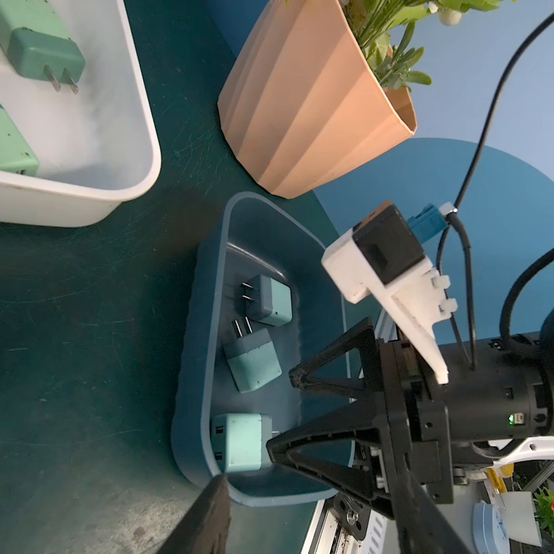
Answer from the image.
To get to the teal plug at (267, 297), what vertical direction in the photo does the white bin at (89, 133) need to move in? Down.
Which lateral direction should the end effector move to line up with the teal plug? Left.
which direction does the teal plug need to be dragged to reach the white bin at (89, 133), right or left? Left.
